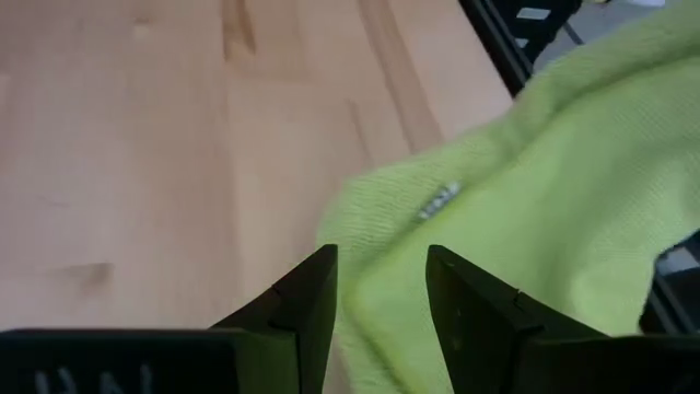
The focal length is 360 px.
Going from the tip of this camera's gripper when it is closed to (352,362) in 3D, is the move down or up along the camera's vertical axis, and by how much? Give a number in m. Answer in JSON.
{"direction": "down", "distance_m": 0.042}

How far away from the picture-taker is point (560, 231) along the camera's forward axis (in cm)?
15.7

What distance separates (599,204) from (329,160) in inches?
4.87

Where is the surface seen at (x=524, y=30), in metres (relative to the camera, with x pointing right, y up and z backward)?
(0.224, 0.222, -0.458)

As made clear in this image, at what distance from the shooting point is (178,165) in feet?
0.53

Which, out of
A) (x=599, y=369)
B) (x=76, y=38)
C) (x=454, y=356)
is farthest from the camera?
(x=76, y=38)

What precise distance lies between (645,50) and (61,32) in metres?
0.28

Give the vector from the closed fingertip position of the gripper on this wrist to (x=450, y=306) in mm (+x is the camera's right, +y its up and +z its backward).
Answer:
(14, -7, 23)

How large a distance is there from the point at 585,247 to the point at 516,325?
115 millimetres

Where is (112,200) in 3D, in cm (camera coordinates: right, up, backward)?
(-10.1, 0.0, -14.7)

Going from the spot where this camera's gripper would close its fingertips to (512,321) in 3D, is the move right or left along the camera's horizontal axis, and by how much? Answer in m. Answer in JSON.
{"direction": "right", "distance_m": 0.018}

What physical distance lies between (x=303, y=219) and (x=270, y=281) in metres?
0.03

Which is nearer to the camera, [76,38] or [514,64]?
[76,38]

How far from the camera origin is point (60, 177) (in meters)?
0.15

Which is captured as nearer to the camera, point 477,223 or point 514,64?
point 477,223

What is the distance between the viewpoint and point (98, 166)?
15.3 cm

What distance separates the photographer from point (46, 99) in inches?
6.47

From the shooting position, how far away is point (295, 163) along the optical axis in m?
0.18

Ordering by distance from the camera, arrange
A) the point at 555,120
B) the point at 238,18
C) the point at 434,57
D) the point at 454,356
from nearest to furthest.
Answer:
the point at 454,356
the point at 555,120
the point at 238,18
the point at 434,57

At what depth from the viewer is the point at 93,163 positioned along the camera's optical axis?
0.15m

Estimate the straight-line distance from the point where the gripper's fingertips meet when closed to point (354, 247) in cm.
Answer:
3.9

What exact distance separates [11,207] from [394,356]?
160mm

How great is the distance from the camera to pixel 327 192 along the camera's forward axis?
0.17m

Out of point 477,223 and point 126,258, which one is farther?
point 477,223

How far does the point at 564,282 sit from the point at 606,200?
0.127 ft

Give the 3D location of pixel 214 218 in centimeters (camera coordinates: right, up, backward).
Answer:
(-6.0, -0.8, -15.3)

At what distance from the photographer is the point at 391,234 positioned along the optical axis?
153mm
